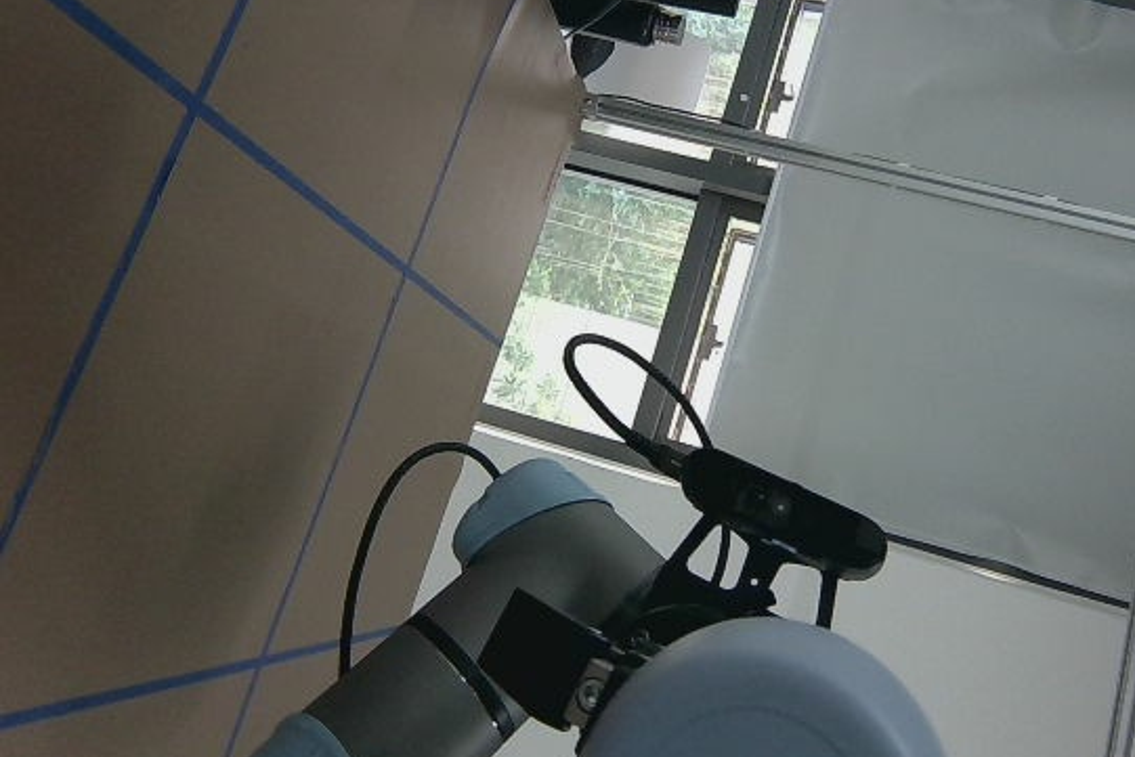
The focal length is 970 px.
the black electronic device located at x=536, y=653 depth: 16.2 inches
